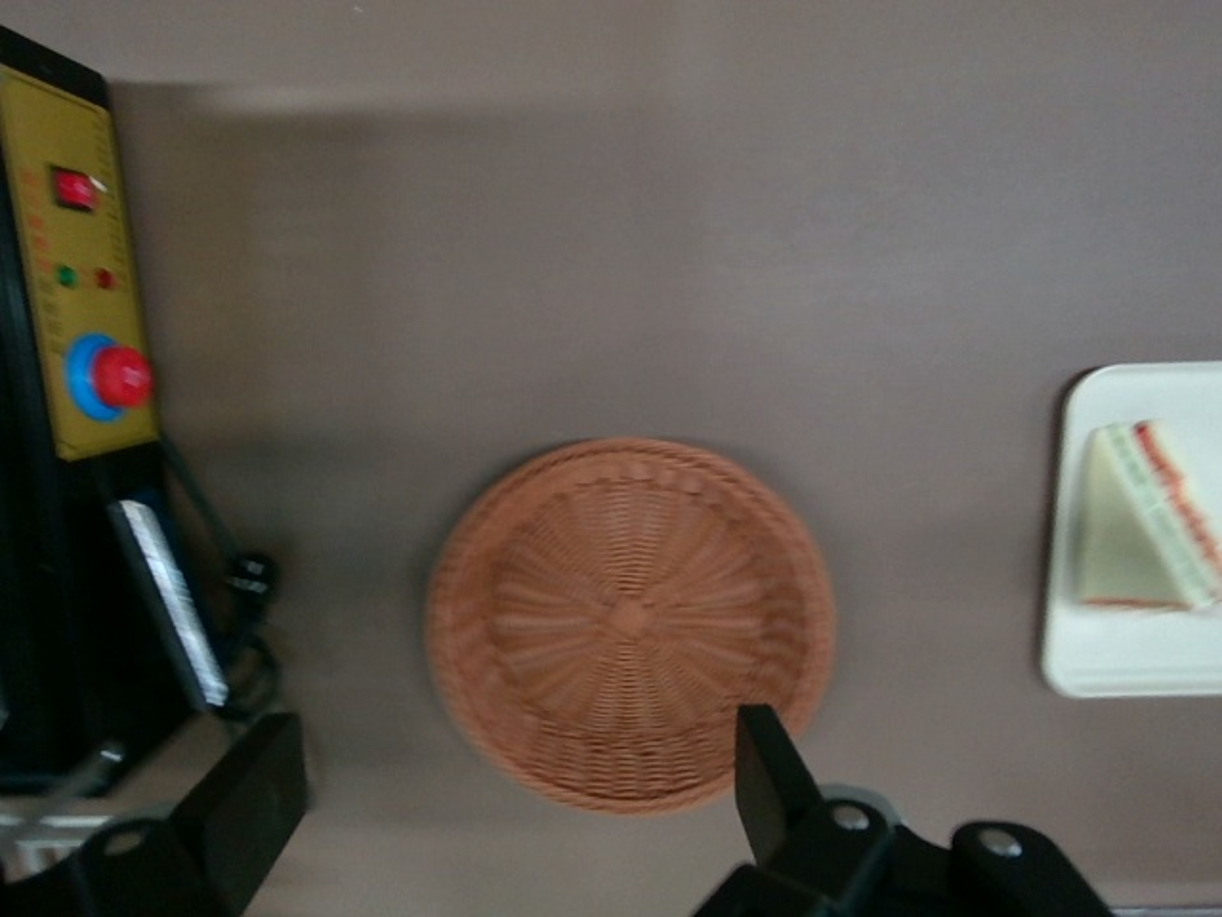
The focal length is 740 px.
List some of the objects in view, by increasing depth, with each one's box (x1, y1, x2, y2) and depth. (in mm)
- black yellow control box: [0, 29, 189, 791], 465 mm
- sandwich: [1077, 420, 1222, 609], 564 mm
- round wicker basket: [428, 439, 834, 814], 583 mm
- white square plate: [1043, 361, 1222, 697], 589 mm

